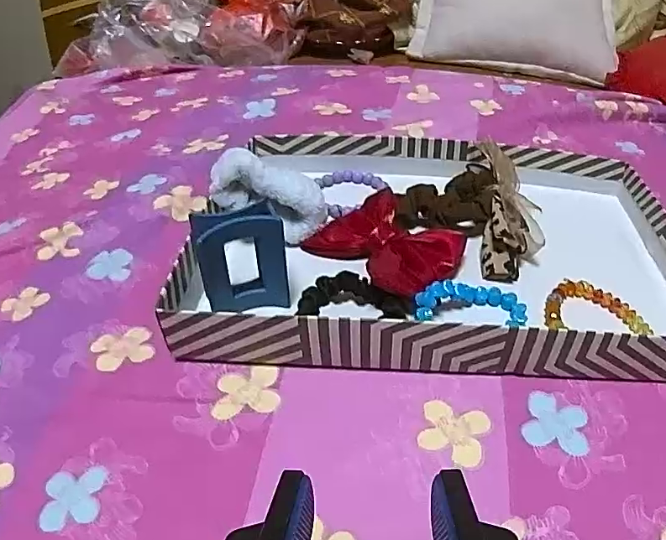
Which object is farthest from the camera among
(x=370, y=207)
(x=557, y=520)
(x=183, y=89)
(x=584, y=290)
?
(x=183, y=89)

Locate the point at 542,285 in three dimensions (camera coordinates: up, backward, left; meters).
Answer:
(-0.007, -0.319, -0.137)

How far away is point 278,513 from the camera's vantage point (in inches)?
3.84

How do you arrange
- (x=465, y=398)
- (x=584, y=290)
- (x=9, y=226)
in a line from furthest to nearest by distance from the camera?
(x=9, y=226)
(x=584, y=290)
(x=465, y=398)

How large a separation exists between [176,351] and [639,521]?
25.4 cm

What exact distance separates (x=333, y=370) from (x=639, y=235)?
27.8 cm

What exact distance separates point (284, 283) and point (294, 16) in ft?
2.640

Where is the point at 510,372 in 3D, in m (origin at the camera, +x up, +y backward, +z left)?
(-0.053, -0.260, -0.094)

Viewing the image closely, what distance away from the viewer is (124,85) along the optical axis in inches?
29.84

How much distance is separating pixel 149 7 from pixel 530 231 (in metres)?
0.928

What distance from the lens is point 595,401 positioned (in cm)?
24.3

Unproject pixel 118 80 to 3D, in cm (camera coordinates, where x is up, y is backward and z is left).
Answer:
(32.6, -77.5, 35.7)

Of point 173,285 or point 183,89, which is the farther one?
point 183,89

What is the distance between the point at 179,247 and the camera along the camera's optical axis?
0.373 metres

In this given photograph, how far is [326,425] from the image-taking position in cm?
24.2

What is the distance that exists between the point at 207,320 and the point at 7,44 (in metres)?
1.594

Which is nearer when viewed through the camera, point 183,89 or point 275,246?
point 275,246

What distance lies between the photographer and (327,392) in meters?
0.259

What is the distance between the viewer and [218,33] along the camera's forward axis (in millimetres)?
880

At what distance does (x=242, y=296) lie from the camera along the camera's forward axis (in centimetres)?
30.2

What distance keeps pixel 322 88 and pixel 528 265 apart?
0.427 metres

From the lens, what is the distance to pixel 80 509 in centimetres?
20.7

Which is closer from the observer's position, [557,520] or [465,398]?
[557,520]
